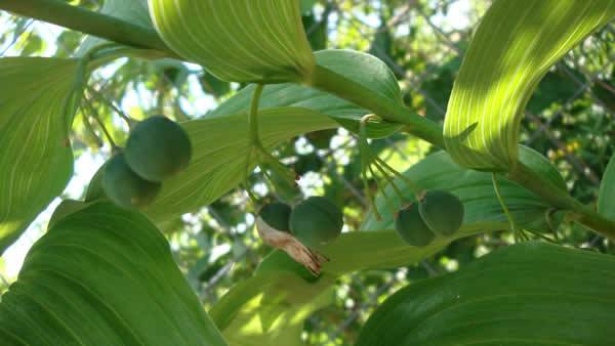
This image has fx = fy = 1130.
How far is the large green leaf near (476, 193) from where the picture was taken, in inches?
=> About 9.9 in.
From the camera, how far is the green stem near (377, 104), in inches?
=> About 7.6 in.
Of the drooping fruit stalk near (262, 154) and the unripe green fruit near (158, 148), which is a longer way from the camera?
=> The drooping fruit stalk.
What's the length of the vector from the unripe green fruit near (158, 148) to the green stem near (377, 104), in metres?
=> About 0.041 m.
